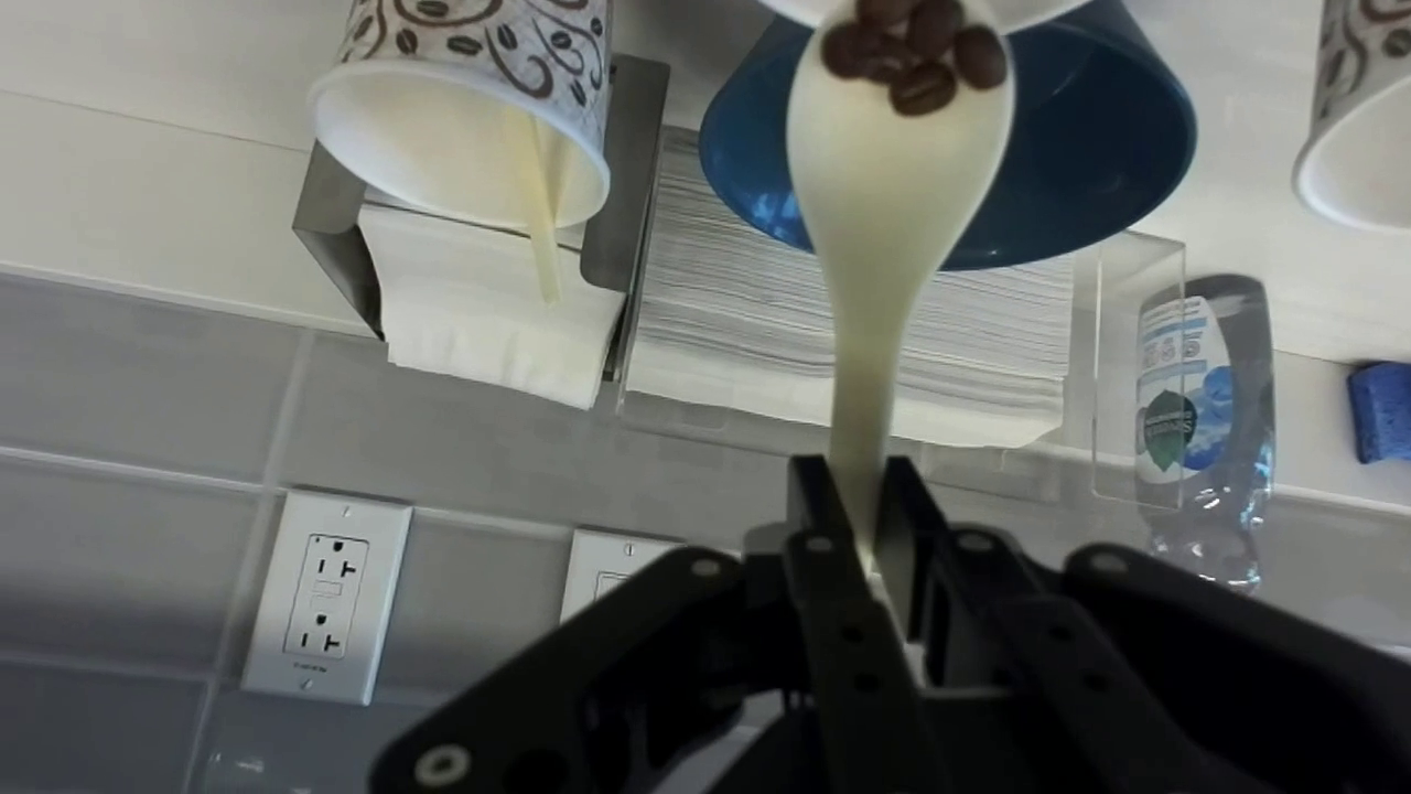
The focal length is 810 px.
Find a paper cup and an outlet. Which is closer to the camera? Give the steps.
Paper cup: pixel (443, 58), depth ≈ 20.6 cm
Outlet: pixel (335, 560), depth ≈ 45.9 cm
Comparison: 20.6 < 45.9
Closer: paper cup
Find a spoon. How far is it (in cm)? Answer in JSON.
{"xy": [894, 172], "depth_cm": 16.0}
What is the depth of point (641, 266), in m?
0.397
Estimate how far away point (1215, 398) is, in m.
0.474
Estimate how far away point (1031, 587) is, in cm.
11.0
